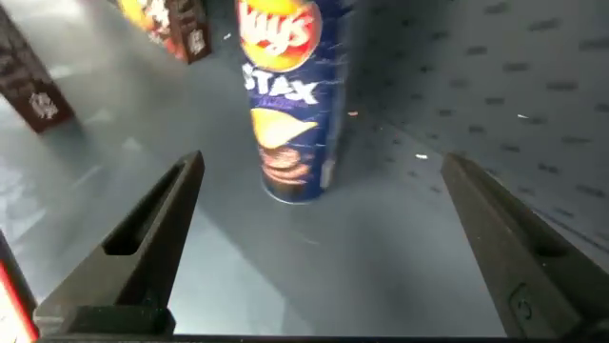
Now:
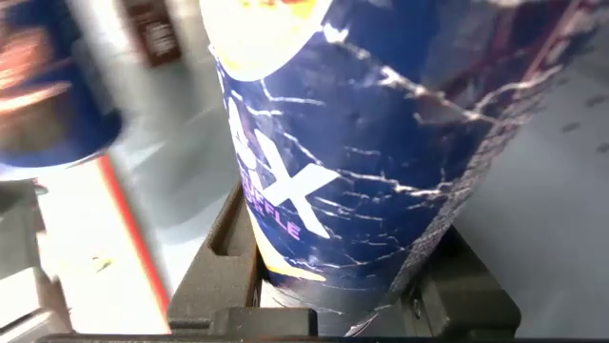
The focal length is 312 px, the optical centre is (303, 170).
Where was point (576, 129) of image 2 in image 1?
[399, 159]
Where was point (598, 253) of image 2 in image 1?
[410, 258]
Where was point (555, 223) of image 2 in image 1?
[384, 237]
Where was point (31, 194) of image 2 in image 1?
out of view
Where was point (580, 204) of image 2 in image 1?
[405, 218]
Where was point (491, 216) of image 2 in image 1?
[335, 239]
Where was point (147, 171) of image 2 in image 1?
[33, 239]
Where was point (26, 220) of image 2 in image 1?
out of view
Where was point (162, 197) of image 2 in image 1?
[47, 262]
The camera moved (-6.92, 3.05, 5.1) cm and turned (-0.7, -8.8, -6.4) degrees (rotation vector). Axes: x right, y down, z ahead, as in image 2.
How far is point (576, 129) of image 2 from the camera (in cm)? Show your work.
Same point in image 1: (399, 159)
Lens distortion: small
Without the rotation = (399, 159) rotated by (0.7, 8.8, 6.4) degrees = (455, 169)
Shift in x = 455 - 576 = -121 px
Pixels from centre = 455 - 303 = 152 px
Depth = (focal length * move right - pixels from centre * move ahead) / shift = (312 * (-6.92) - 152 * 5.1) / (-121) = (-2159.04 - 775.2) / (-121) = -2934.24 / (-121) = 24.2 cm
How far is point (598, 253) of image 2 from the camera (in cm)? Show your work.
Same point in image 1: (410, 258)
Lens distortion: small
Without the rotation = (410, 258) rotated by (0.7, 8.8, 6.4) degrees = (455, 274)
Shift in x = 455 - 598 = -143 px
Pixels from centre = 455 - 303 = 152 px
Depth = (focal length * move right - pixels from centre * move ahead) / shift = (312 * (-6.92) - 152 * 5.1) / (-143) = (-2159.04 - 775.2) / (-143) = -2934.24 / (-143) = 20.5 cm
